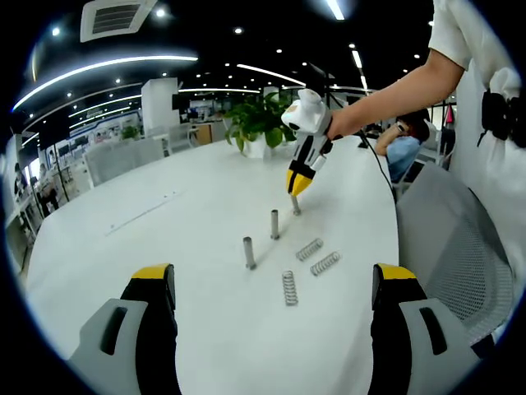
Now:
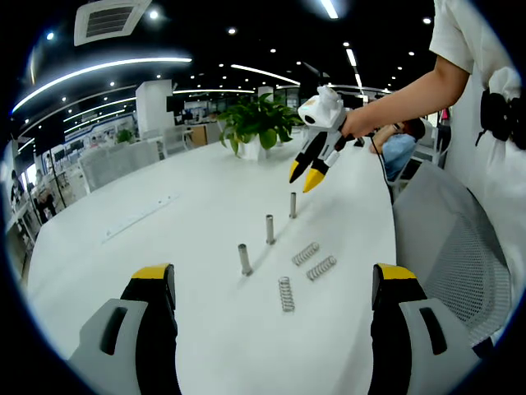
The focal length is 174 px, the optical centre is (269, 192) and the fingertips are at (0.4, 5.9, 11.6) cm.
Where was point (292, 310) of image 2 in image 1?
[295, 305]
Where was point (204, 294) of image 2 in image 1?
[207, 287]
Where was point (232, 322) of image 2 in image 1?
[235, 316]
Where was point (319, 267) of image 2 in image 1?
[322, 262]
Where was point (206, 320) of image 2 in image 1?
[209, 313]
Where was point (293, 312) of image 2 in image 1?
[296, 306]
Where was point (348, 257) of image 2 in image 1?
[352, 254]
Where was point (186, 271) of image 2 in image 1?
[190, 265]
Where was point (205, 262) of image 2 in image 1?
[208, 256]
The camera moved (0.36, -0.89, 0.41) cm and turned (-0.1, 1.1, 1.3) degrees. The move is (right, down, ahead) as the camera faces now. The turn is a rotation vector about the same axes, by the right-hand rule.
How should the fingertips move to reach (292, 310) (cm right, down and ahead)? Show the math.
In image 1: (295, 305)
Lens distortion: too large to triangulate
Estimated depth ~ 18.8 cm
Right of the camera ~ 2.9 cm
Down from the camera ~ 15.5 cm
Offset = (right, down, depth) - fingertips = (2.9, 15.5, 18.8) - (0.4, 5.9, 11.6) = (2.5, 9.6, 7.2) cm
Is that point where the fingertips would close? no
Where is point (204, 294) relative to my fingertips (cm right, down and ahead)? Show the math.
In image 1: (207, 287)
Lens distortion: too large to triangulate
Estimated depth ~ 21.0 cm
Right of the camera ~ -9.6 cm
Down from the camera ~ 14.9 cm
Offset = (right, down, depth) - fingertips = (-9.6, 14.9, 21.0) - (0.4, 5.9, 11.6) = (-10.0, 9.0, 9.4) cm
Is that point where the fingertips would close? no
